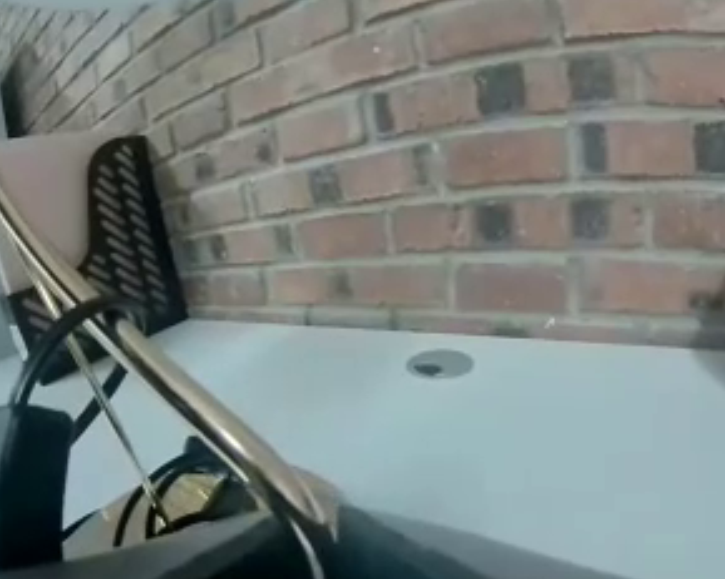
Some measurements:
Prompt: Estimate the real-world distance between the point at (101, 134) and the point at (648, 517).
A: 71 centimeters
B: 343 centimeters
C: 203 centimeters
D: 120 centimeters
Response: A

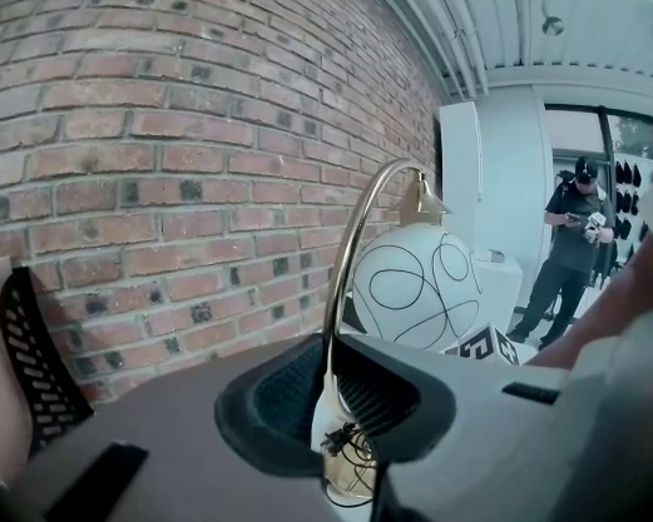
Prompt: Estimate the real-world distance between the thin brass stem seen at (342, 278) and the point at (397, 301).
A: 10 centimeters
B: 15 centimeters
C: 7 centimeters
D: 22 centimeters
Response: C

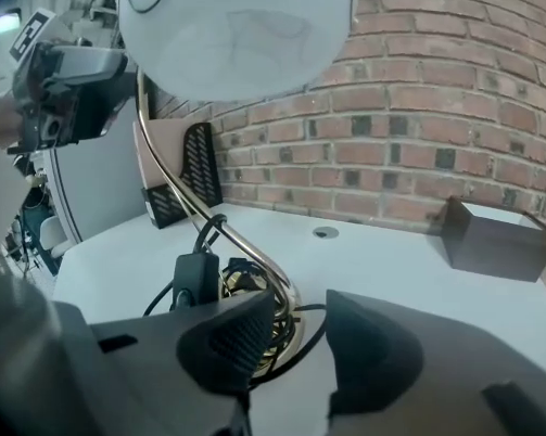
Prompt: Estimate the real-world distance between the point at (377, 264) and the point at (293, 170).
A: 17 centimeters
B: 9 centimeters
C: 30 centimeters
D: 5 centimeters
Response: C

